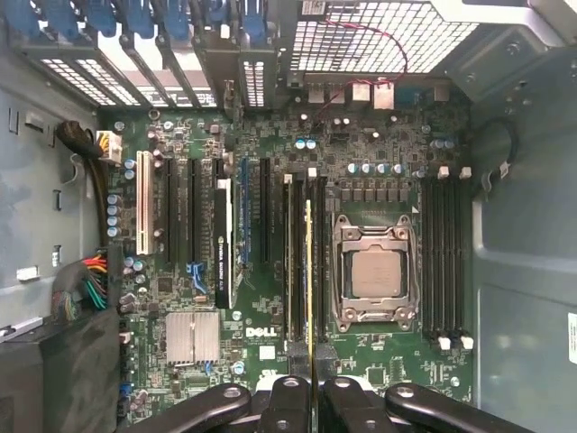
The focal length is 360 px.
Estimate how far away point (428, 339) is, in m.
0.32
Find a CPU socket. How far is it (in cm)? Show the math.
Position in the image: (375, 286)
Edges: (375, 226), (375, 321)
Size in the image = 321 - 226 = 95 px
True size ≈ 8.3 cm
Distance from the camera = focal length * true size / size in the image = 360 * 8.3 / 95 = 31.5 cm
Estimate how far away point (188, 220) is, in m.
0.30
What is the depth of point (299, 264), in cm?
31.0
